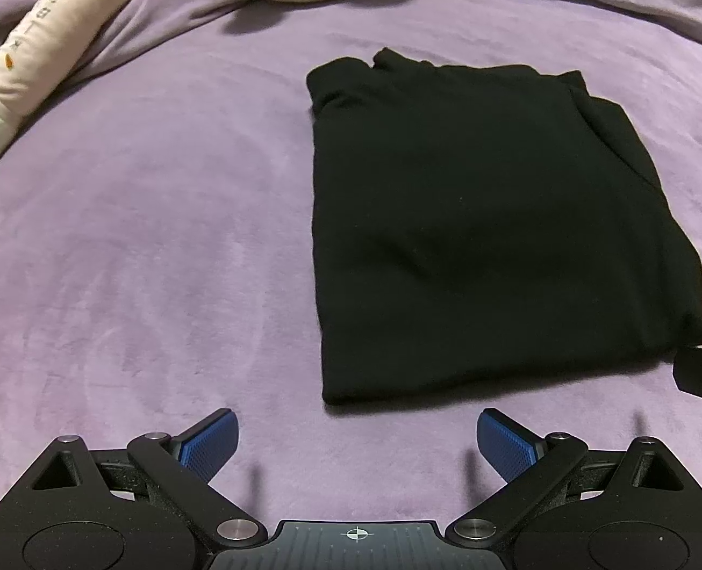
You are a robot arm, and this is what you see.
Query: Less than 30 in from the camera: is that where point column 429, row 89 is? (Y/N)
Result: Y.
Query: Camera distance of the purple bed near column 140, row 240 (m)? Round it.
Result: Roughly 0.27 m.
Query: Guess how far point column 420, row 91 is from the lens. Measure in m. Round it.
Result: Roughly 0.29 m.
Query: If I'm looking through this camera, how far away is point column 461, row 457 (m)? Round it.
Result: Roughly 0.17 m.
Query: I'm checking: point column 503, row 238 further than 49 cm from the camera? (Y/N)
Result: N.
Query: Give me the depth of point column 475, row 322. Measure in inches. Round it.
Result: Roughly 8 in.
